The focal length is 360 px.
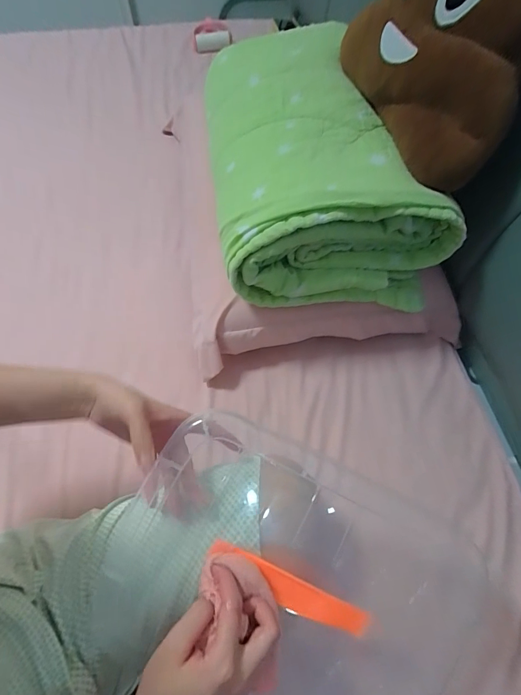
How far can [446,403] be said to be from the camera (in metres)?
0.555

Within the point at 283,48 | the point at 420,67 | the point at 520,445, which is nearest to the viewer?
the point at 420,67

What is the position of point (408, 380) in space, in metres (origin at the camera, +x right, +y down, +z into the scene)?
(0.232, 0.051, 0.568)

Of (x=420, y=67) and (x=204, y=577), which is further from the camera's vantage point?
(x=420, y=67)

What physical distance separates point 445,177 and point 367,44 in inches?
8.60

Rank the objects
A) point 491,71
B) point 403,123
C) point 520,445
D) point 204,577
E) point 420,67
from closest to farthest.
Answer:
1. point 204,577
2. point 491,71
3. point 420,67
4. point 403,123
5. point 520,445

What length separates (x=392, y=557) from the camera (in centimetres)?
44.2

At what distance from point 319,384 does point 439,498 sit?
220mm

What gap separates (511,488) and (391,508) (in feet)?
0.576

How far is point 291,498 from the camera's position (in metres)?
0.358

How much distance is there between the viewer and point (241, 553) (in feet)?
1.124

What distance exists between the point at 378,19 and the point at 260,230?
1.111 feet

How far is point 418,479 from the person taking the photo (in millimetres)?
494

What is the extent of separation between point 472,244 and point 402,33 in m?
0.281

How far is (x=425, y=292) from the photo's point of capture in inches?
21.72

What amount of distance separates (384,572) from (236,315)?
374 mm

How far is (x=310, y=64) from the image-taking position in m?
0.591

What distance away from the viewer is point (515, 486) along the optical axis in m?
0.501

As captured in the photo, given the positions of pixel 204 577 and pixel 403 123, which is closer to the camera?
pixel 204 577

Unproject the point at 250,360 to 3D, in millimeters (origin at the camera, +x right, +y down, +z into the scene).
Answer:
(-16, 20, 563)

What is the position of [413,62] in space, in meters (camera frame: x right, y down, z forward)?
(0.178, -0.331, 0.423)

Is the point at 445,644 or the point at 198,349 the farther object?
the point at 198,349

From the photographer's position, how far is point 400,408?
1.801 feet
